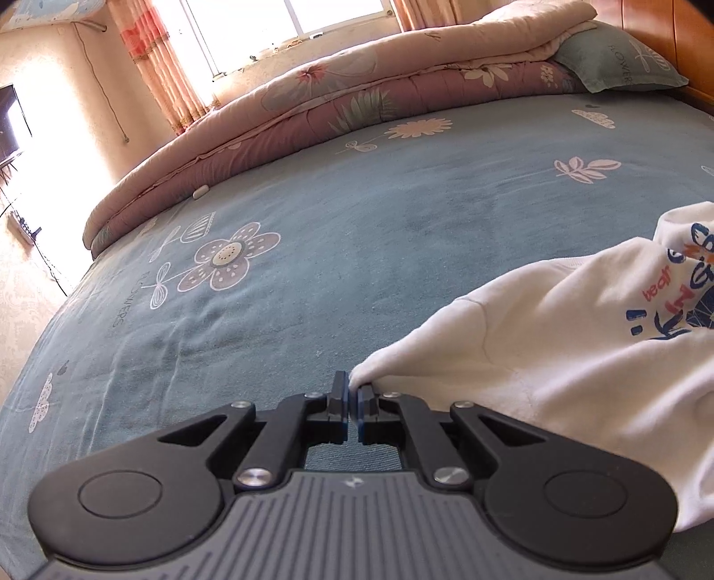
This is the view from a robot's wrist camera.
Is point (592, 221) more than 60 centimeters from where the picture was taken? no
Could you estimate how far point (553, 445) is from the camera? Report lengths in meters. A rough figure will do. approximately 0.06 meters
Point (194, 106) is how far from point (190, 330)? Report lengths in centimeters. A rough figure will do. approximately 222 centimeters
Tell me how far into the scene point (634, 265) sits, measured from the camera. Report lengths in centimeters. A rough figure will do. approximately 17 centimeters
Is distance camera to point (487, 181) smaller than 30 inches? yes
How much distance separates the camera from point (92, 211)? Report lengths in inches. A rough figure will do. approximately 36 inches
